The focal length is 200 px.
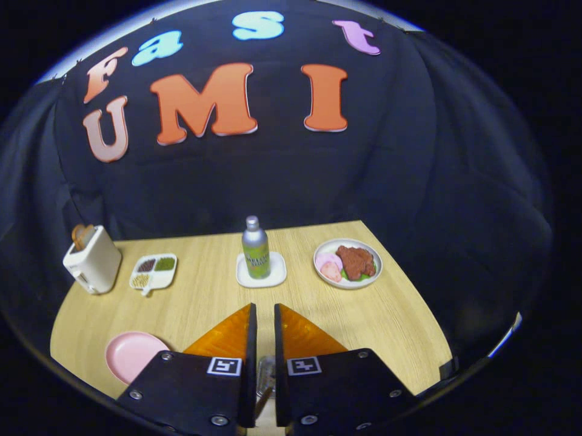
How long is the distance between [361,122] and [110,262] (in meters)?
1.06

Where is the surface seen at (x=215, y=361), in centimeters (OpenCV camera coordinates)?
(-2.8, 6.8, 5.6)

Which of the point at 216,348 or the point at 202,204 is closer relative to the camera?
the point at 216,348

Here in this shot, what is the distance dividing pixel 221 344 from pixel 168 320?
1.478 feet

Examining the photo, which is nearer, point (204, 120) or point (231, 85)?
point (231, 85)

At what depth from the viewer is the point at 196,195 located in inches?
28.17

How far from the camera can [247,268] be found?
546 millimetres

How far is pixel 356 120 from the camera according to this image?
61.4cm

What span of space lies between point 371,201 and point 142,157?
966mm

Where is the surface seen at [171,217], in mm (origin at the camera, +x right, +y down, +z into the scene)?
(-521, -6, 758)

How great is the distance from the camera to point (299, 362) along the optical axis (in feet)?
0.20

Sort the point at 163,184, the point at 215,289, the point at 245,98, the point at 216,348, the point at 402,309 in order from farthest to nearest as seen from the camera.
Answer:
the point at 163,184, the point at 245,98, the point at 215,289, the point at 402,309, the point at 216,348

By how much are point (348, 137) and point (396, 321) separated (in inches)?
26.68

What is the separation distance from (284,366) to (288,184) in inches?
28.02

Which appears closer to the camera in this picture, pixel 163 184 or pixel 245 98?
pixel 245 98

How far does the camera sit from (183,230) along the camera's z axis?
0.80m

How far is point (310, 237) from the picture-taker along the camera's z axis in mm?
696

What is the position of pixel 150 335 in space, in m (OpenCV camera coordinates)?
(-0.313, 0.310, 0.289)

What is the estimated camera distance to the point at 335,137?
649 millimetres

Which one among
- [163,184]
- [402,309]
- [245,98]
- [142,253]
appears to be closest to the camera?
[402,309]

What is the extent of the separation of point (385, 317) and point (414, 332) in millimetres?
100

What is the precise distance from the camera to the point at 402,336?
0.32 metres

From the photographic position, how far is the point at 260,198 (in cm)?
76.0
